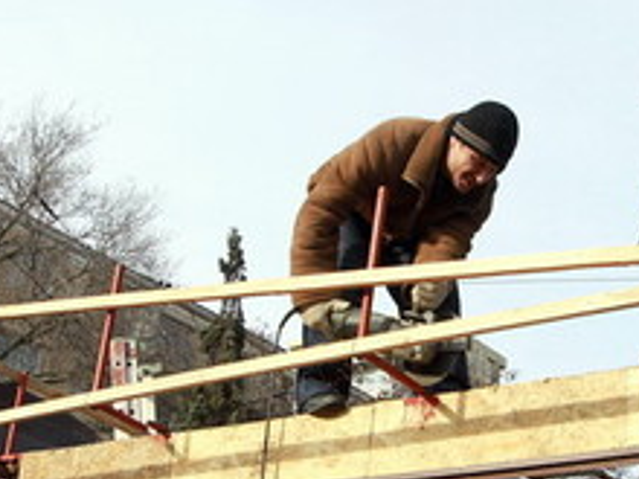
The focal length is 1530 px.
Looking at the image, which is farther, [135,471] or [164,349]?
[164,349]

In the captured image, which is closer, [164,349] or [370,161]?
[370,161]

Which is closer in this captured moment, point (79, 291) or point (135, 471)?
point (135, 471)

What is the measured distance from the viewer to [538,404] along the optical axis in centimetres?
532

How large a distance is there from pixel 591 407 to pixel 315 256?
5.08ft

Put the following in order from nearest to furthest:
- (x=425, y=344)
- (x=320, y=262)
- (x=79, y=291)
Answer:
(x=425, y=344), (x=320, y=262), (x=79, y=291)

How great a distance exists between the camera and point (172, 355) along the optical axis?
118 ft

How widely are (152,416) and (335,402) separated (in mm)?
1812

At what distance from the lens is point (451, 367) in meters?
5.98

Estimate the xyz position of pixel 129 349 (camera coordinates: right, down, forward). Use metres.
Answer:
(-1.04, 0.61, 8.45)

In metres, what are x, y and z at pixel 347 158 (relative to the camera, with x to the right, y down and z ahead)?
(0.12, -0.34, 6.40)

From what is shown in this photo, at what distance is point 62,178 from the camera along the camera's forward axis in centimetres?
3241

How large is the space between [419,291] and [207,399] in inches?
843

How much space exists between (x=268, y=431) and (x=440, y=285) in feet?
3.16

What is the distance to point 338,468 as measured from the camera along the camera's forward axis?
5901 mm

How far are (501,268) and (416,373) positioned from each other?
1.18 metres

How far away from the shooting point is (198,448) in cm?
652

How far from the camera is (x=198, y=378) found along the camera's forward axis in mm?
5793

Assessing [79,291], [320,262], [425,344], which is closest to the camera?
[425,344]

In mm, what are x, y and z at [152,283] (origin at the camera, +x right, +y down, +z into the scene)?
(-3463, 906, 32046)

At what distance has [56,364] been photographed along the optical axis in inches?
1240

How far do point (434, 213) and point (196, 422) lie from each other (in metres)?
21.9

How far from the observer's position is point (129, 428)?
287 inches
